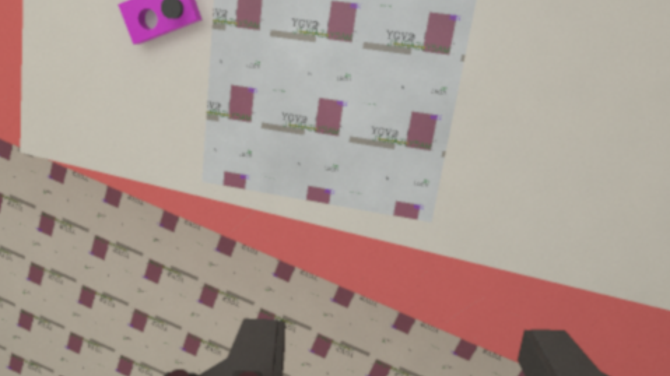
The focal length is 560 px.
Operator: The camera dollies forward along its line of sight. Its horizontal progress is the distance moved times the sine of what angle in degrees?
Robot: 17°.
